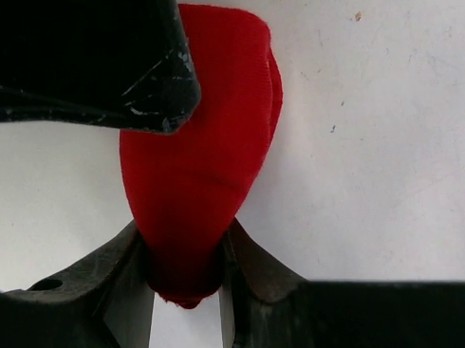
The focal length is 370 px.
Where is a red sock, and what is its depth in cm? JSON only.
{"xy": [189, 178], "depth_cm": 10.1}
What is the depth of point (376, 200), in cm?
15.4
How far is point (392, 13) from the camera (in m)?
0.124
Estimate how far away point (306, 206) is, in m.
0.156
